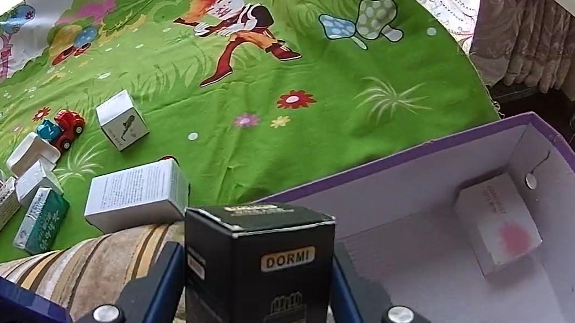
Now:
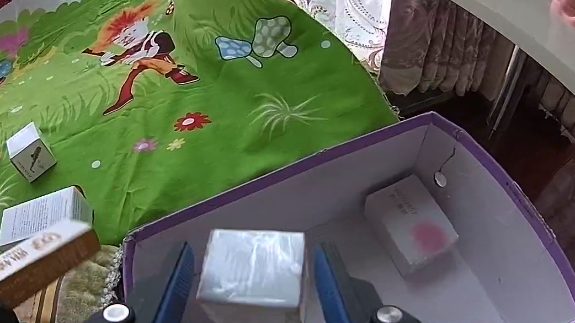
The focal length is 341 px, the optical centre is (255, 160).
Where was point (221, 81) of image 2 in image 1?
[325, 60]
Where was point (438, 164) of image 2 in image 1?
[531, 166]
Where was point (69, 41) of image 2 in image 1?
[159, 10]
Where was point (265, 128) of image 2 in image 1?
[372, 113]
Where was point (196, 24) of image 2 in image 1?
[298, 0]
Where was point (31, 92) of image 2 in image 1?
[119, 60]
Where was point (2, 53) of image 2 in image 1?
[87, 20]
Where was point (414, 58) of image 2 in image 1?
[502, 49]
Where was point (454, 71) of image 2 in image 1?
[540, 66]
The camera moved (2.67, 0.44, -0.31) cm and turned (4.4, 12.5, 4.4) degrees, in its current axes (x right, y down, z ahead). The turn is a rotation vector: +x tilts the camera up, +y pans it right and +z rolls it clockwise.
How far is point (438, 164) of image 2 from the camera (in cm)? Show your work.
Match in image 1: (531, 166)
Lens distortion: too large to triangulate
Depth by eye ≈ 31.7 cm
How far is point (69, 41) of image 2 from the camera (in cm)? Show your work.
Match in image 1: (159, 10)
Lens distortion: too large to triangulate
Depth by eye ≈ 51.1 cm
